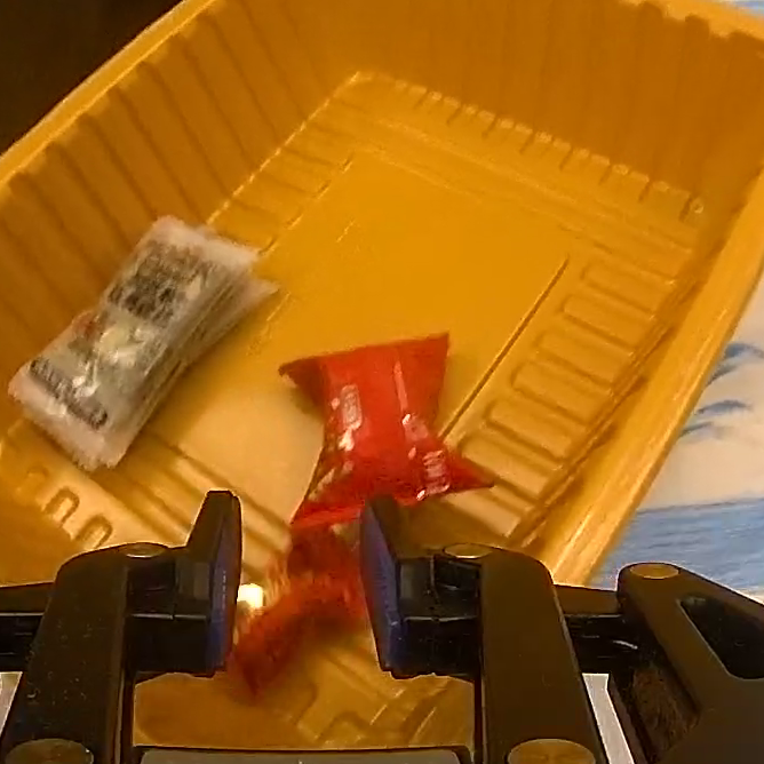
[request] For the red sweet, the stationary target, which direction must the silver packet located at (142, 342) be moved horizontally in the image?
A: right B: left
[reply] A: right
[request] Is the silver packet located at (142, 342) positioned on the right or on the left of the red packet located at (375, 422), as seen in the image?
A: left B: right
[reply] A: left
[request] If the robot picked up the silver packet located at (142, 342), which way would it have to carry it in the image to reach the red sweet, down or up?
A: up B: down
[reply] B: down
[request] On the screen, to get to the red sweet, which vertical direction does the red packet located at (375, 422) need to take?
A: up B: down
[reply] B: down
